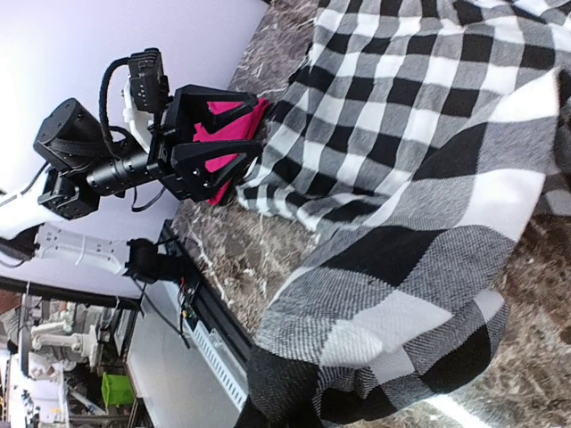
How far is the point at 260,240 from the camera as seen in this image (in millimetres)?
505

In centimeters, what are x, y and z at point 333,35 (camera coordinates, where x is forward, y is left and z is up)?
(44.6, -9.3, 30.0)

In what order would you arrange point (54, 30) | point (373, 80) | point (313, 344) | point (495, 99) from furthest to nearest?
point (54, 30)
point (373, 80)
point (495, 99)
point (313, 344)

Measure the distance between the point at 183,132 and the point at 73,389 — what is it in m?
3.906

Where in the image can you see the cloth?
[428,224]

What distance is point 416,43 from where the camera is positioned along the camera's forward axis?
1.103 ft

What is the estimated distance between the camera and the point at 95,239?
52.9 cm

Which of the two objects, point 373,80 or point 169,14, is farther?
point 169,14

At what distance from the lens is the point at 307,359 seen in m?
0.080

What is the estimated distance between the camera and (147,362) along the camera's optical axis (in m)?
0.762

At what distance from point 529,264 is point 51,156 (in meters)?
0.485

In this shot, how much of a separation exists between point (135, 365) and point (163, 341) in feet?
0.903

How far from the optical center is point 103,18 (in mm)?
548

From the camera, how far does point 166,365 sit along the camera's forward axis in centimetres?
66.5

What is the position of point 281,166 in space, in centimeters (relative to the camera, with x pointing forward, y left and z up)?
(47.5, -0.6, 7.6)

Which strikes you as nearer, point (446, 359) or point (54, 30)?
point (446, 359)

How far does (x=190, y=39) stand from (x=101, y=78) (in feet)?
0.827

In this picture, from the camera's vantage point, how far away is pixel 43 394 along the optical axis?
2.422m
